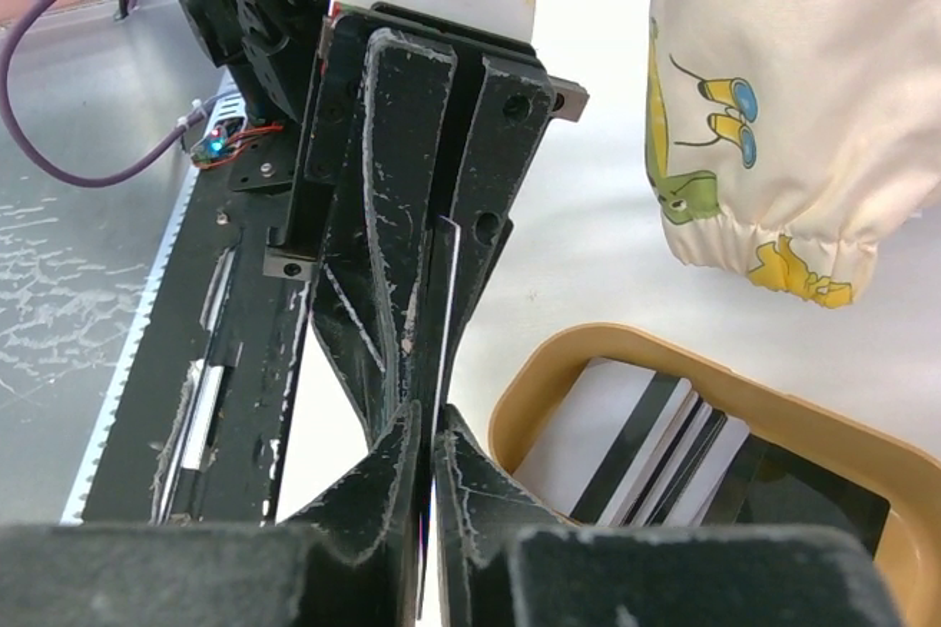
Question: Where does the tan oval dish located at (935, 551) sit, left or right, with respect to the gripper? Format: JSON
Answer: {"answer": "right"}

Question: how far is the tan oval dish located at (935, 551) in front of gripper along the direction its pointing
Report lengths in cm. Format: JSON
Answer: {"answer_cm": 1.1}

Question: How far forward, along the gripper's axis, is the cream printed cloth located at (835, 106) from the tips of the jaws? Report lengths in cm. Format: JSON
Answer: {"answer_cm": 6.9}

